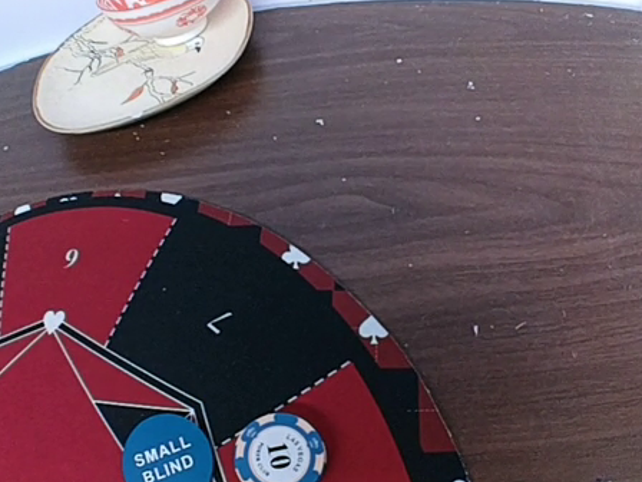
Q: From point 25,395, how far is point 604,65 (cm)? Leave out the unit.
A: 47.4
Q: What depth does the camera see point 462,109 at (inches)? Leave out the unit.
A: 12.5
